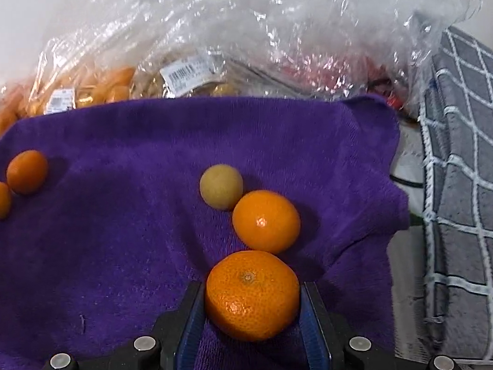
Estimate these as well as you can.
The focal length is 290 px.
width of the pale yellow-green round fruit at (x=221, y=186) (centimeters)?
~2.6 centimeters
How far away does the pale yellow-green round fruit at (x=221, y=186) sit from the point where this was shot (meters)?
~0.162 meters
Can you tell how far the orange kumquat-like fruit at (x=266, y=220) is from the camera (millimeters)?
~139 millimeters
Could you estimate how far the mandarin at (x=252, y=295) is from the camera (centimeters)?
~10.7 centimeters
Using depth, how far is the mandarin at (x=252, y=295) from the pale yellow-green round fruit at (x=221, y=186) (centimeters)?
~7.4 centimeters
